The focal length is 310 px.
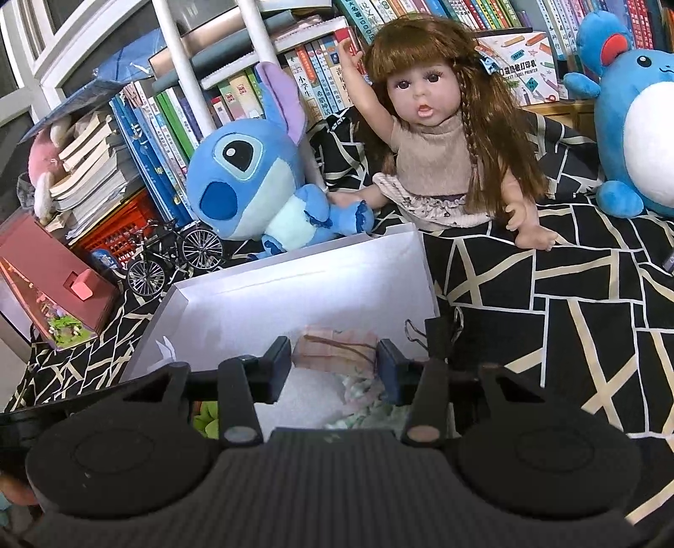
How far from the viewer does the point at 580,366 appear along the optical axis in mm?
154

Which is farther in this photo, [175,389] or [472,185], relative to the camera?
[472,185]

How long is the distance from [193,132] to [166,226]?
0.473ft

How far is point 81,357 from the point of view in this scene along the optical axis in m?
0.38

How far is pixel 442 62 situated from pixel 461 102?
1.64 inches

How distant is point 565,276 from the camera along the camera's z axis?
211 millimetres

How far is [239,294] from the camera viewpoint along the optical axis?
33.7 centimetres

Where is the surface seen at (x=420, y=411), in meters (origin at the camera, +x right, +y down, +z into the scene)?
(0.020, 0.033, 0.065)

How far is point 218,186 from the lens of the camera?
0.922 feet

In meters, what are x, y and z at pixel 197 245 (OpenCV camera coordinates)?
(-0.192, -0.033, 0.417)

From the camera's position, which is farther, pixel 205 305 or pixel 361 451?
pixel 205 305

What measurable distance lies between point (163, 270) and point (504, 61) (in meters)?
0.55

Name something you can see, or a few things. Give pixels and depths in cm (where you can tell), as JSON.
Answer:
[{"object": "round blue plush", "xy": [640, 127]}, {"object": "blue alien plush", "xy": [249, 186], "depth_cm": 28.5}, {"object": "long-haired doll", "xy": [430, 139], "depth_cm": 26.7}, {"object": "shallow white box", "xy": [295, 270], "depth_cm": 31.8}, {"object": "pale green-and-pink cloth", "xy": [362, 401]}, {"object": "black binder clip", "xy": [438, 337], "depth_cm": 18.3}]

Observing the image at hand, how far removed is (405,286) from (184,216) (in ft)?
1.13

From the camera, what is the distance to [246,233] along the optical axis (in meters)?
0.33

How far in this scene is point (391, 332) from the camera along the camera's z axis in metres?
0.23

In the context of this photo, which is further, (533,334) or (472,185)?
(472,185)

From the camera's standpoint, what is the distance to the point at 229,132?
0.926 ft
